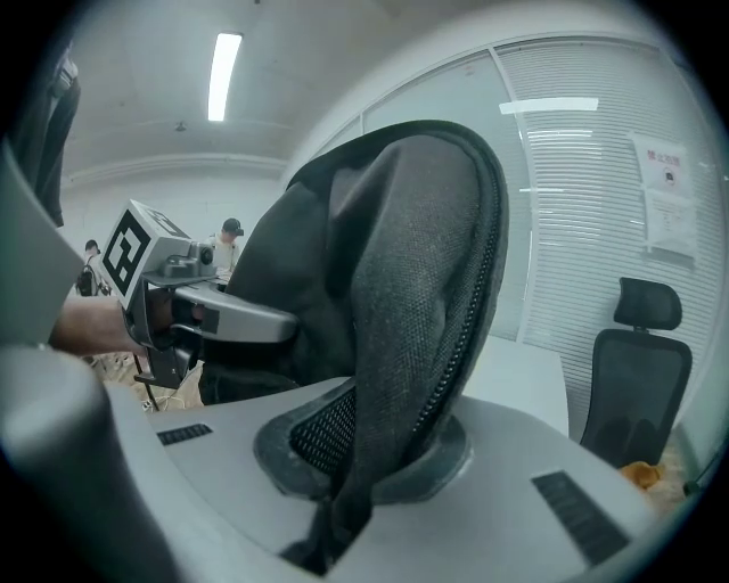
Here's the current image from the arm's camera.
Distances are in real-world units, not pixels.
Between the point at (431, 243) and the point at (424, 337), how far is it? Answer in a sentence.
Measured in 3D, the distance from the point at (424, 337) to the point at (431, 243) is 3.7cm.
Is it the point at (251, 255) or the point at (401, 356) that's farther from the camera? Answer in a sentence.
Looking at the point at (251, 255) and the point at (401, 356), the one further back is the point at (251, 255).
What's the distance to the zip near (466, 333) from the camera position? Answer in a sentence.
The distance between the lens and the zip near (466, 333) is 6.2cm.
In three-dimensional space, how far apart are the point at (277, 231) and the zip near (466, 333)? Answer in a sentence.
The point at (277, 231) and the zip near (466, 333) are 15.6cm apart.
